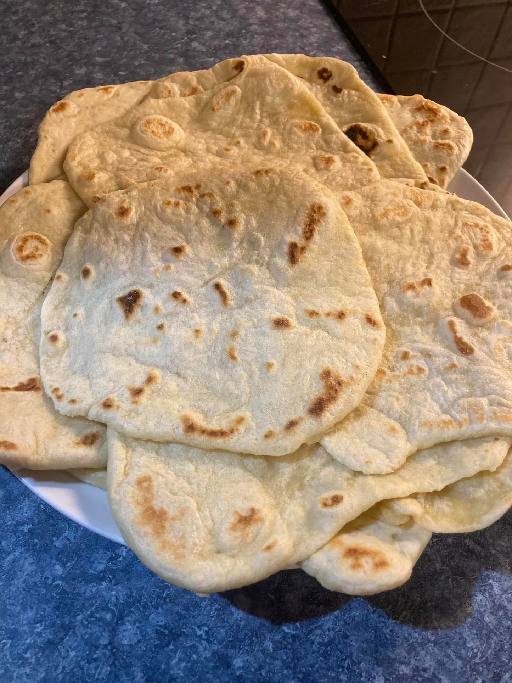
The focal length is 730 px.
the soft doughy flatbread located at (215, 314) camera distance (mm) ... 397
the soft doughy flatbread located at (215, 314)_width (mm) ... 180
